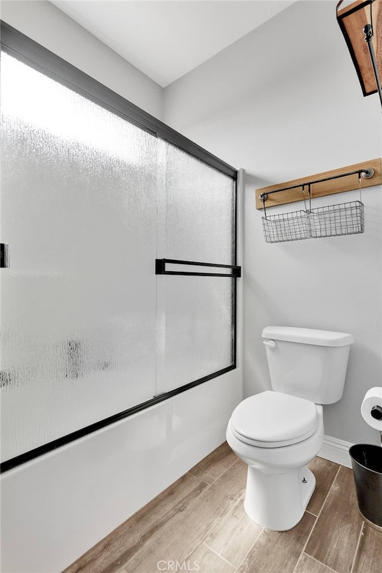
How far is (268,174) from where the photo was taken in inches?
78.7

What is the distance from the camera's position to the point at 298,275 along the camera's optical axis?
6.12 ft

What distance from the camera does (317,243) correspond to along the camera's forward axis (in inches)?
70.5

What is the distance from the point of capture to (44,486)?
40.6 inches

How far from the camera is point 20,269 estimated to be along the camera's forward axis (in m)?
1.00

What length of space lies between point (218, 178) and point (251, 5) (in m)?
1.10

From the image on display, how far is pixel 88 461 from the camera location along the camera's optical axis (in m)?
1.16

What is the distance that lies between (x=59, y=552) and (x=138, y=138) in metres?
1.68

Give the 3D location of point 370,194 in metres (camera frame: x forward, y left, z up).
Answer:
(1.62, -0.96, 0.49)

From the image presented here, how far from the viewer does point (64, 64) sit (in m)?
1.10

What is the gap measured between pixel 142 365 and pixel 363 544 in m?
1.14

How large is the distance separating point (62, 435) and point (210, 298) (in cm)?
109

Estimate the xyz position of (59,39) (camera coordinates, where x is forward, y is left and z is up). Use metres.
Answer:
(1.95, 0.85, 1.59)

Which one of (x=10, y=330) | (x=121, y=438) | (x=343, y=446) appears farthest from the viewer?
(x=343, y=446)

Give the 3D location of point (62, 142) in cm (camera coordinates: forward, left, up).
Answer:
(111, 47, 53)

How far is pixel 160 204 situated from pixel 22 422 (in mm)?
1095

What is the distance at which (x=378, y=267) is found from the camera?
62.6 inches

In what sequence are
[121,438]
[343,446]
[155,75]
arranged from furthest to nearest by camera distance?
[155,75], [343,446], [121,438]

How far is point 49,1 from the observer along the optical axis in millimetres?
1882

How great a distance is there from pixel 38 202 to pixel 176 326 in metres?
0.90

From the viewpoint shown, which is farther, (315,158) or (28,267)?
(315,158)

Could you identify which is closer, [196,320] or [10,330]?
[10,330]

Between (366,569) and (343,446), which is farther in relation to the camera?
(343,446)
